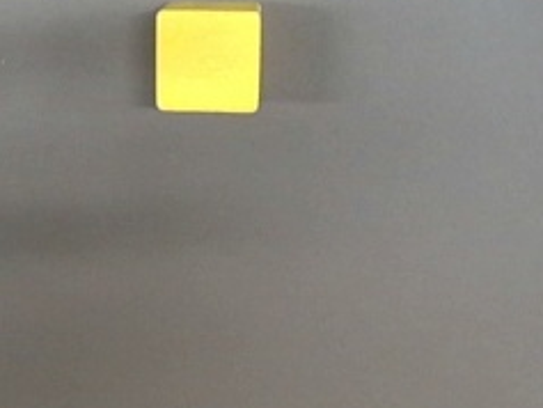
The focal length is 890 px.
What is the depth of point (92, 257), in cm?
51.4
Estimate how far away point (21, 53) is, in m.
0.483
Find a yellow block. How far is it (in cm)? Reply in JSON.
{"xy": [209, 42], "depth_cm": 42.8}
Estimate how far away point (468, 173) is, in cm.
47.6
